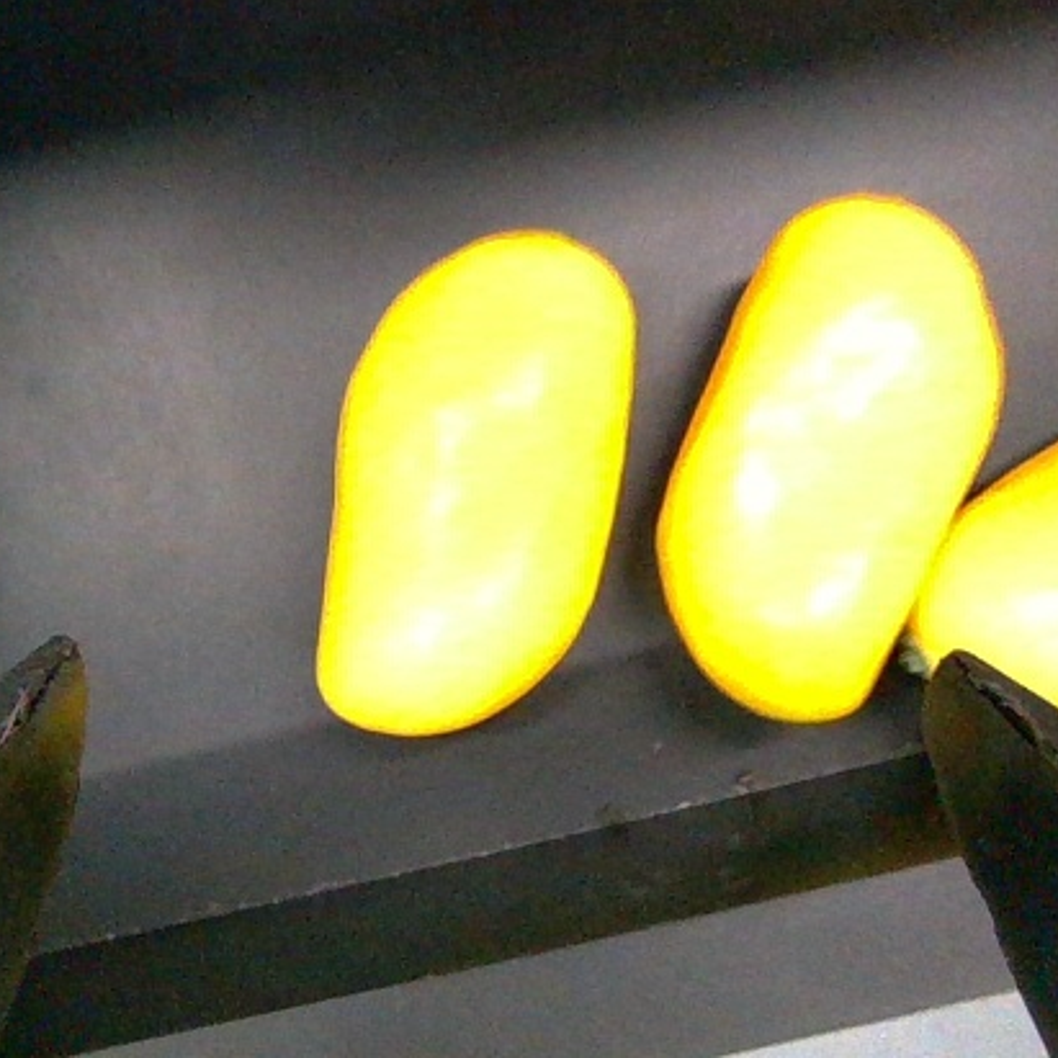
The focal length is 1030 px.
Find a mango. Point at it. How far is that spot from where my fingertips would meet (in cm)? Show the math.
Where the fingertips would meet: pixel (500, 683), depth ~ 10.0 cm
Mango: pixel (482, 480), depth ~ 18.1 cm
Ahead = object depth - fingertip depth = 18.1 - 10.0 = 8.1 cm
Right of the fingertips ~ 0.3 cm
Down from the fingertips ~ -1.8 cm
Total distance = sqrt(ahead**2 + right**2 + down**2) = sqrt(8.1**2 + 0.3**2 + (-1.8)**2) = 8.3 cm
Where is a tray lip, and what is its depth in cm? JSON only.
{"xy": [629, 840], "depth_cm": 19.7}
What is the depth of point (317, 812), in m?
0.210
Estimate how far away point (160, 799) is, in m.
0.212
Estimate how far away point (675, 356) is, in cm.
21.4
